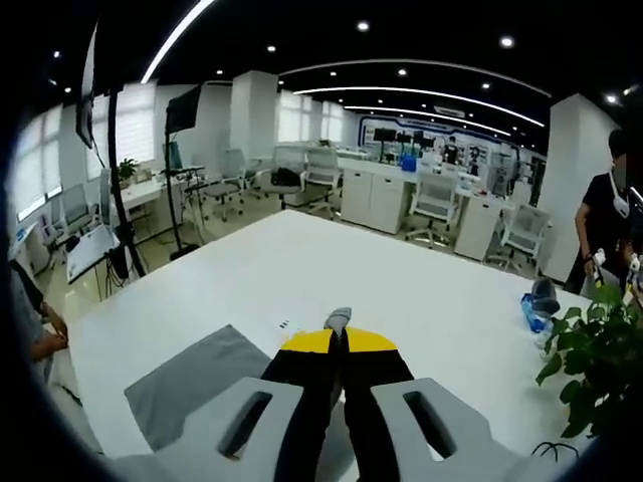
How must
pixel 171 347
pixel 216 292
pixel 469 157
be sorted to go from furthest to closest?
1. pixel 469 157
2. pixel 216 292
3. pixel 171 347

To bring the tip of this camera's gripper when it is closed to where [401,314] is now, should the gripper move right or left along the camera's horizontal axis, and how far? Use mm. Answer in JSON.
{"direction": "right", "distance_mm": 162}

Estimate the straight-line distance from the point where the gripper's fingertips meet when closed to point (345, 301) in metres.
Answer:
0.421

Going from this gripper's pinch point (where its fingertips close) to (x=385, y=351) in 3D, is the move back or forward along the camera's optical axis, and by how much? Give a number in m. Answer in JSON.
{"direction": "back", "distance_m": 0.043}

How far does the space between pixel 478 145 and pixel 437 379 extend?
6.661 m

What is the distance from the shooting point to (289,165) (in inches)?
104.76

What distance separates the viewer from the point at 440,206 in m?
2.157

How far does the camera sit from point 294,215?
41.22 inches

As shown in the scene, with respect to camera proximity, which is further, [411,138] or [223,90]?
[411,138]

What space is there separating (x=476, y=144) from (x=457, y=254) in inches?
183.41

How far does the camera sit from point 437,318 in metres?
0.478

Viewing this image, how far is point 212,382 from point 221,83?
5502 mm

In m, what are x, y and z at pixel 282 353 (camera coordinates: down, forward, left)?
(0.053, 0.083, 0.022)

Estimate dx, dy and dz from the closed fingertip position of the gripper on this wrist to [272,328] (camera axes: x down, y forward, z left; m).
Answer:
(0.155, 0.303, 0.146)

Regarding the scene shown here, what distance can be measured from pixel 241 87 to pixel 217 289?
14.502ft

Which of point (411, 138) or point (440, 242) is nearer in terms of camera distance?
point (440, 242)

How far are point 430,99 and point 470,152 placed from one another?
1884 millimetres

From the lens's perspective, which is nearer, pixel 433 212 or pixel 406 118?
pixel 433 212

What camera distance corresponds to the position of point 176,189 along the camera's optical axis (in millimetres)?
1706

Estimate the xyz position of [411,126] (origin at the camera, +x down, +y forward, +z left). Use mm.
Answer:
(-3167, 5302, -2265)

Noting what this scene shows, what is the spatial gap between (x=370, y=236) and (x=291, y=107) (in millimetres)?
5544

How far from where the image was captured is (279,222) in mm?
954

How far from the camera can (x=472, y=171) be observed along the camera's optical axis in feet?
16.067

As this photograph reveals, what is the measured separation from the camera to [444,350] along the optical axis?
384 mm

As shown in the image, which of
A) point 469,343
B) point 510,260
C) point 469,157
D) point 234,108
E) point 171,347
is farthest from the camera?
point 469,157

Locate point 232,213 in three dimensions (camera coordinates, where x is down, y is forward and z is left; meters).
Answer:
(-0.313, 2.811, 1.444)

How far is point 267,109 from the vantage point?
372.9 centimetres
